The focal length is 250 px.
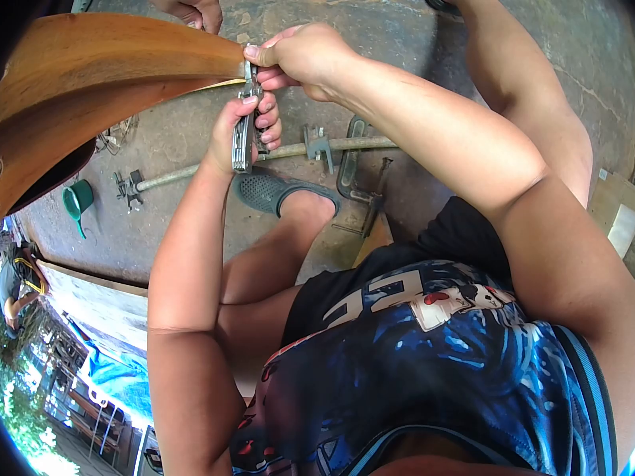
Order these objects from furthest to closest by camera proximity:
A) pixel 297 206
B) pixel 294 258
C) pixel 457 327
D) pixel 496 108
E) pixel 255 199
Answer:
pixel 255 199
pixel 297 206
pixel 294 258
pixel 496 108
pixel 457 327

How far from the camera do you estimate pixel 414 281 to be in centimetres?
26.1

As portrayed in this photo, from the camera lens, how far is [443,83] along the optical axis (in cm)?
44.4

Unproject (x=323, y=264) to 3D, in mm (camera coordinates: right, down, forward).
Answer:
(19, 84, 777)

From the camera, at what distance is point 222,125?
0.753 ft

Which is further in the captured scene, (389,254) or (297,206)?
(297,206)

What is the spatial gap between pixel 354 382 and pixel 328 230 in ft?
1.869

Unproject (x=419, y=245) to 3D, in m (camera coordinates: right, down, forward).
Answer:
(0.175, 0.012, 0.393)

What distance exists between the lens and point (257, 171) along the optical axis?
2.036 feet

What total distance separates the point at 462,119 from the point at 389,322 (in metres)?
0.191

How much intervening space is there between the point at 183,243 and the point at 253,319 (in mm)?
157

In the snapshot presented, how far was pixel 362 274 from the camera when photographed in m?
0.409

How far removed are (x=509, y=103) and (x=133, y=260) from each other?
133.1cm

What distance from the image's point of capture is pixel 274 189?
57.4cm

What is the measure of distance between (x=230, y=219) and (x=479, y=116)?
692 millimetres

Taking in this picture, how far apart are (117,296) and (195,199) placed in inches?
42.49

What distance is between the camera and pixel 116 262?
0.937 metres

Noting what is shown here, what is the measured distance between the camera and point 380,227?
24.04 inches

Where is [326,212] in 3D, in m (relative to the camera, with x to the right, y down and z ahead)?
(0.022, -0.061, 0.584)

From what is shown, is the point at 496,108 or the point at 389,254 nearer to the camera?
the point at 496,108

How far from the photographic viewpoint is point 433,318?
16.3 centimetres

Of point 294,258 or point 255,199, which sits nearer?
point 294,258

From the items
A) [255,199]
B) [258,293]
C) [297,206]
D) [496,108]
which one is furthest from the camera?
[255,199]
